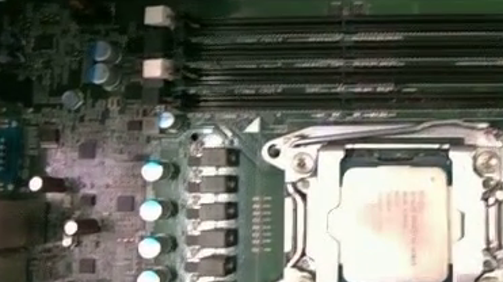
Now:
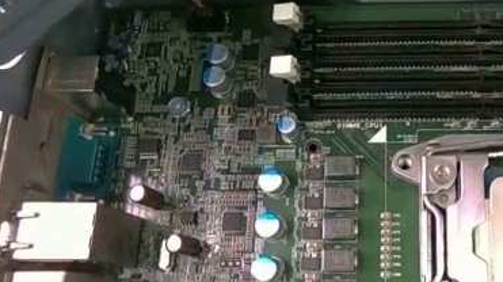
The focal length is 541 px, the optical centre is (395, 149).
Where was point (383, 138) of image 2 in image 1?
[256, 128]
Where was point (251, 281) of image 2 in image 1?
[141, 256]
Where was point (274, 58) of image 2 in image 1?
[146, 62]
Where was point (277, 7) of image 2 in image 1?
[148, 11]
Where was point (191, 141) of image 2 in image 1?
[86, 131]
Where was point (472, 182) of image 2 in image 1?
[329, 172]
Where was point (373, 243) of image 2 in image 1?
[247, 222]
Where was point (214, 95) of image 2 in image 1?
[104, 88]
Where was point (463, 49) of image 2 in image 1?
[327, 45]
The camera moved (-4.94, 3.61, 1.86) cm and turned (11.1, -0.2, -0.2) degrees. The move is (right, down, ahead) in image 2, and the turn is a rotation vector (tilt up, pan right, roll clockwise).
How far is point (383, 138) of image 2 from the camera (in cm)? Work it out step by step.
In image 1: (256, 128)
Lens distortion: small
Corrected for the turn = (256, 128) rotated by (-11.1, 0.2, 0.2) degrees = (256, 233)
Disparity in x = 256 - 383 = -127 px
Pixels from centre = 256 - 395 = -139 px
Depth = (focal length * move right - pixels from centre * move ahead) / disparity = (541 * (-4.94) - (-139) * 1.86) / (-127) = (-2672.54 - (-258.54)) / (-127) = -2414 / (-127) = 19.0 cm
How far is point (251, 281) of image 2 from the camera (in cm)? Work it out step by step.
In image 1: (141, 256)
Lens distortion: small
Corrected for the turn = (141, 256) rotated by (-11.1, 0.2, 0.2) degrees = (128, 369)
Disparity in x = 128 - 251 = -123 px
Pixels from centre = 128 - 395 = -267 px
Depth = (focal length * move right - pixels from centre * move ahead) / disparity = (541 * (-4.94) - (-267) * 1.86) / (-123) = (-2672.54 - (-496.62)) / (-123) = -2175.92 / (-123) = 17.7 cm
